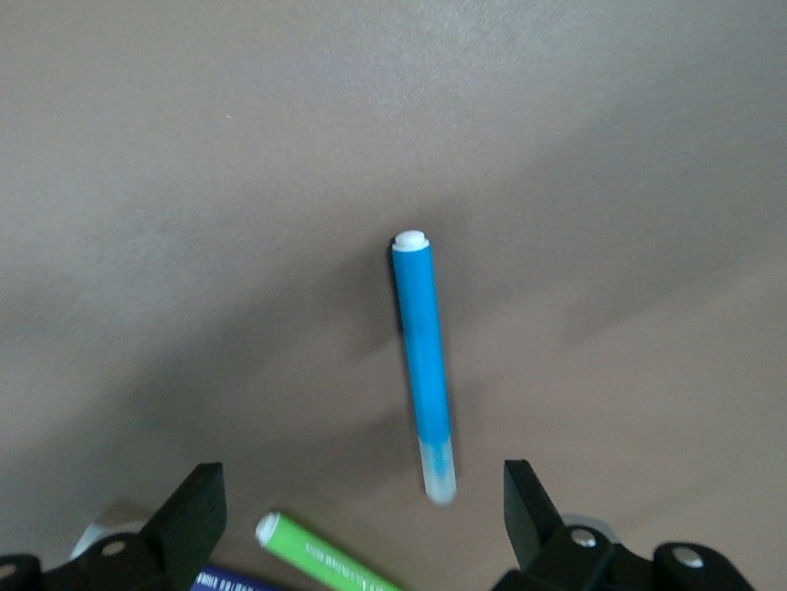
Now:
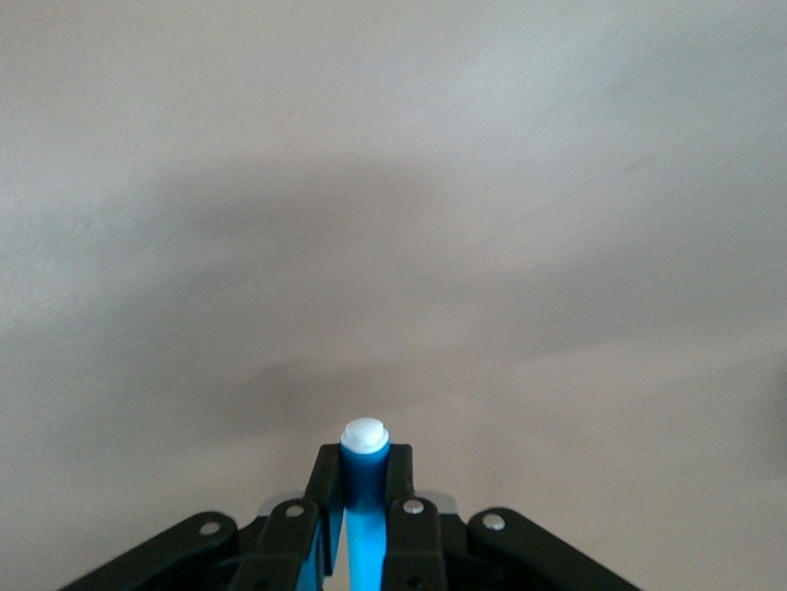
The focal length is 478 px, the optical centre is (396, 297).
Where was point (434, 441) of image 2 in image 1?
[646, 135]
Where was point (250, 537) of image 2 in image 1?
on the gripper
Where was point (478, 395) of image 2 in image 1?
[694, 43]
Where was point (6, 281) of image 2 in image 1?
[48, 78]
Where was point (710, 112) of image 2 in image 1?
out of view
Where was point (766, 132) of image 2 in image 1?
out of view
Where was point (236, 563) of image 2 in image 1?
on the gripper
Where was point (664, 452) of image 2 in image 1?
out of view
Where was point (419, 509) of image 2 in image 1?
on the gripper
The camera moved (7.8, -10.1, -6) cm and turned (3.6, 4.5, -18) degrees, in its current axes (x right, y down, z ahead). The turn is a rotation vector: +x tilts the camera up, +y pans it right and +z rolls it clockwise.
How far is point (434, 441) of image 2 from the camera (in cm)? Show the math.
Same point in image 1: (646, 135)
Lens distortion: small
Corrected for the turn = (646, 135) rotated by (-3.6, -4.5, 18) degrees = (628, 247)
Shift in x = 628 - 434 = 194 px
Pixels from centre = 628 - 396 = 232 px
Depth = (focal length × move right - pixels from centre × move ahead) / shift = (478 × 7.8 - 232 × (-6)) / 194 = (3728.4 - (-1392)) / 194 = 5120.4 / 194 = 26.4 cm
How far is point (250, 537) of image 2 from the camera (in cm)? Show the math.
Same point in image 1: it moves with the camera, so can't triangulate
Estimated depth ≈ 11.3 cm
